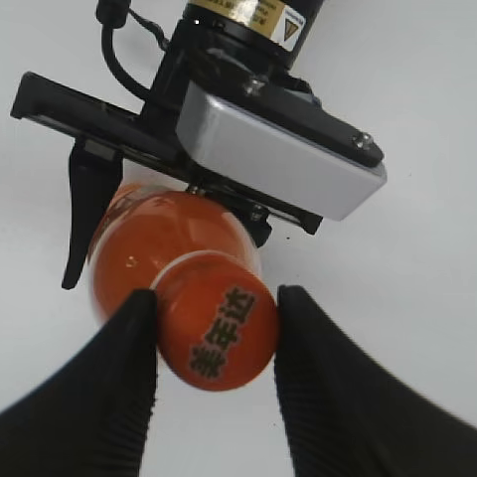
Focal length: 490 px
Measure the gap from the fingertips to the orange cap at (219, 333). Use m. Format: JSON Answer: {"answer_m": 0.009}
